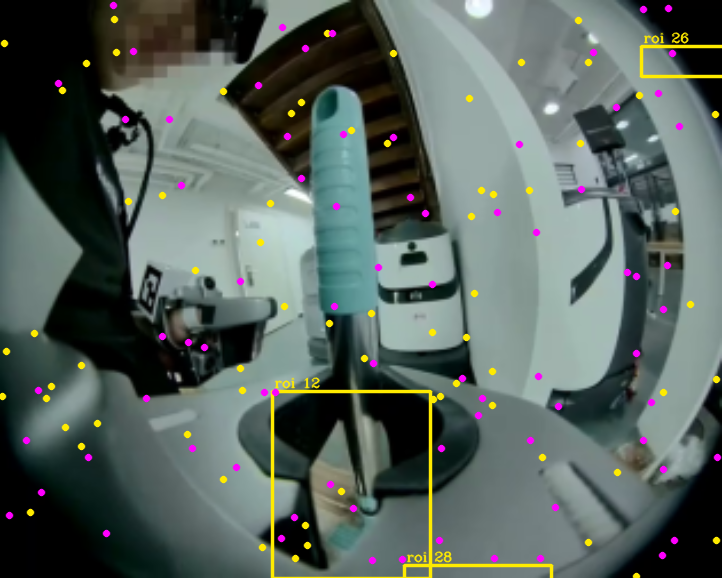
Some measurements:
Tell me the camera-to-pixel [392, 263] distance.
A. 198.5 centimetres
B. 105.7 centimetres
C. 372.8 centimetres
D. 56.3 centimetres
B
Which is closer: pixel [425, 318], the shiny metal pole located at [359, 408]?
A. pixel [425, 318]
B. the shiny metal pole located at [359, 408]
B
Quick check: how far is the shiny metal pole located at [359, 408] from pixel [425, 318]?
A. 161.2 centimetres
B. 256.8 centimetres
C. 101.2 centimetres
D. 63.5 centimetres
C
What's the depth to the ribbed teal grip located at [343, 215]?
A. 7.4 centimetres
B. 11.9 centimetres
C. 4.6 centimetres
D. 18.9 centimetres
A
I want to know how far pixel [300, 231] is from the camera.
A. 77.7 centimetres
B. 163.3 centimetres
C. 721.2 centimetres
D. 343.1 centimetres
D
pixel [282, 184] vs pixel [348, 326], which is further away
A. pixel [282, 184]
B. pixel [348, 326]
A
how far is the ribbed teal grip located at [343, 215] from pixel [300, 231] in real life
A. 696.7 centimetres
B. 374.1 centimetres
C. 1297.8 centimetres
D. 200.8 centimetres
B
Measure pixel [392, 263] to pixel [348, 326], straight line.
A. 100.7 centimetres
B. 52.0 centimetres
A
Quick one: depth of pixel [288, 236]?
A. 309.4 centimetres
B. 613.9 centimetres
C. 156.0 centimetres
A
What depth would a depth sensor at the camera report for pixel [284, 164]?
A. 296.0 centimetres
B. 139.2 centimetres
B
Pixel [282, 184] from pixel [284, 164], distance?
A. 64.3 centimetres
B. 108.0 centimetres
B
